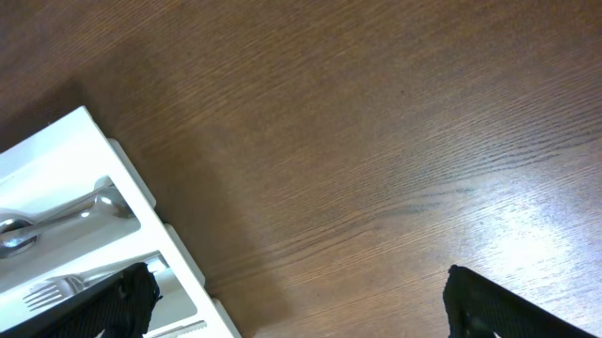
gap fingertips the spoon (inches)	13
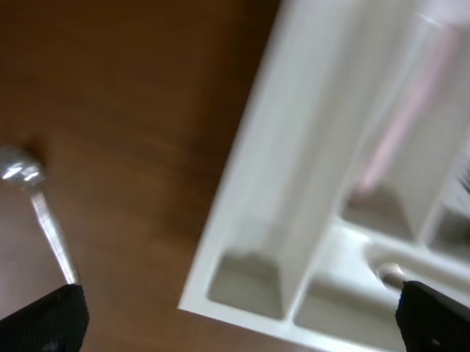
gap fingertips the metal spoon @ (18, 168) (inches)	11
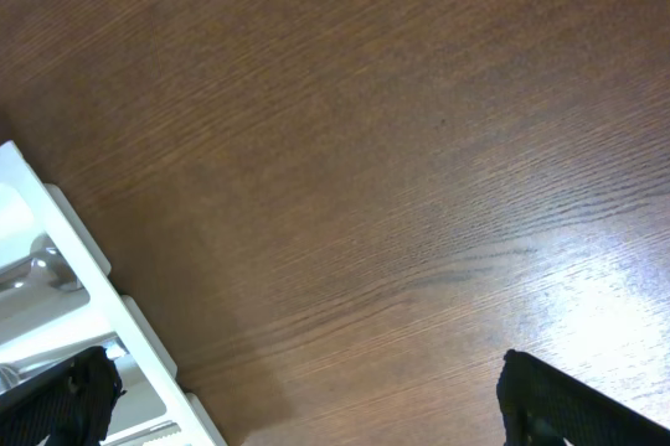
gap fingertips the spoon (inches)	13
